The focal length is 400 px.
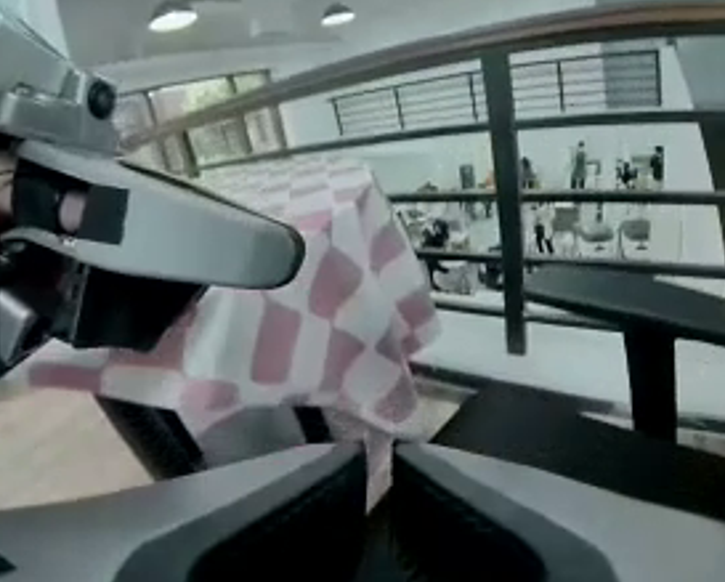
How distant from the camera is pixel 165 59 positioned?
4.352 m

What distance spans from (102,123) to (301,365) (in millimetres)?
340

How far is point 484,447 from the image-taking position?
19.01 inches

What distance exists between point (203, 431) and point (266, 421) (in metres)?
0.227

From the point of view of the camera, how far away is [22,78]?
12.5 centimetres

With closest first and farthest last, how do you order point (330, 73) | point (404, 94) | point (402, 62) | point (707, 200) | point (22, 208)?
point (22, 208), point (707, 200), point (402, 62), point (330, 73), point (404, 94)

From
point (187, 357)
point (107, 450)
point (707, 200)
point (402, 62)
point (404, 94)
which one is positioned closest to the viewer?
point (187, 357)

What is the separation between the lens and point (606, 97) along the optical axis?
4.744m

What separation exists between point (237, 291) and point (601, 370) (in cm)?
102.7

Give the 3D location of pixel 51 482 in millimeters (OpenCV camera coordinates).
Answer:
(-1050, 674, 1118)

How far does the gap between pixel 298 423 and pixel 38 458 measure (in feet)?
3.371

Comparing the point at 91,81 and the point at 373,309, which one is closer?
the point at 91,81

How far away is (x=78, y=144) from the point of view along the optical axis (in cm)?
15.6

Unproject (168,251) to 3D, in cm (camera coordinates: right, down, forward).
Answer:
(-6.9, -1.3, 13.4)

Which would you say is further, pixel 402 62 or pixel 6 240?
pixel 402 62

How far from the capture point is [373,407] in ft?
1.920

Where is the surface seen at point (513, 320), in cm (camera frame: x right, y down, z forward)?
(41.9, 8.7, 107.2)

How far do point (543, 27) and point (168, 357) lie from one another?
874 mm

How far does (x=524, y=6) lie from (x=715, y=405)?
5.896 meters

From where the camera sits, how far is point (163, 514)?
70 millimetres

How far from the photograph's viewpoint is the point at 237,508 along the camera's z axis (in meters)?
0.075

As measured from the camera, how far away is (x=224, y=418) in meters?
1.316

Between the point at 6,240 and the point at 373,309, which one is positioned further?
the point at 373,309
